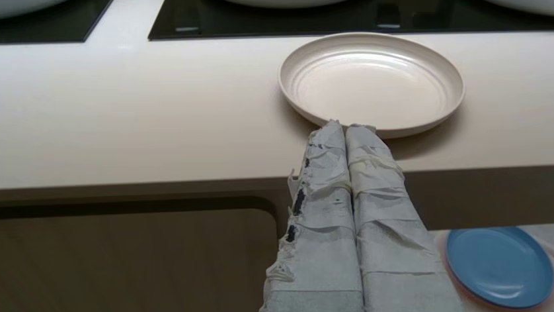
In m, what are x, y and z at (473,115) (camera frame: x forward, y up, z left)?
(0.443, 0.043, -0.211)

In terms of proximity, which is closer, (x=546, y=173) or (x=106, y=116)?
(x=546, y=173)

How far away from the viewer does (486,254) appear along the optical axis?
0.79 m

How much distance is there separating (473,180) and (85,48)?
50.5 cm

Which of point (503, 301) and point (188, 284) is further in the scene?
point (503, 301)

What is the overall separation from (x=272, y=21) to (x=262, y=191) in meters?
0.33

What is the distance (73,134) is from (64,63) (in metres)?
0.15

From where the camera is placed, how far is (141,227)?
417 millimetres

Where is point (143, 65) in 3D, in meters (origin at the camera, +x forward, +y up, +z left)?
(0.544, 0.112, 0.163)

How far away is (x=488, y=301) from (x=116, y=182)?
648mm

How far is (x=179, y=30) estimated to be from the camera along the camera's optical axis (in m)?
0.61

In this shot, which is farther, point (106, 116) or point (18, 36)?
point (18, 36)

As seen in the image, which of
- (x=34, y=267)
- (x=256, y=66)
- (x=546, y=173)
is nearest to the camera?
(x=546, y=173)

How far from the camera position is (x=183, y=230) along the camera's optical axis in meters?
0.42

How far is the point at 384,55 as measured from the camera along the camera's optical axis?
0.53 meters

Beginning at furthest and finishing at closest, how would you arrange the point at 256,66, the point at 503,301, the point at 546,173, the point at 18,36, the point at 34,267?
1. the point at 503,301
2. the point at 18,36
3. the point at 256,66
4. the point at 34,267
5. the point at 546,173

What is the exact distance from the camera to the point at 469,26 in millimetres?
603

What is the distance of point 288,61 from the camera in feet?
1.61

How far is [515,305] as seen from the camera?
70.5 centimetres

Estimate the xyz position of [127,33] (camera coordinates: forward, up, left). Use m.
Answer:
(0.612, 0.169, 0.205)

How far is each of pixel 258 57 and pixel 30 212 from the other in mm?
303

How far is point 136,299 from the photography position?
0.50 meters

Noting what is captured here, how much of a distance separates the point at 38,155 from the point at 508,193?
1.501 ft
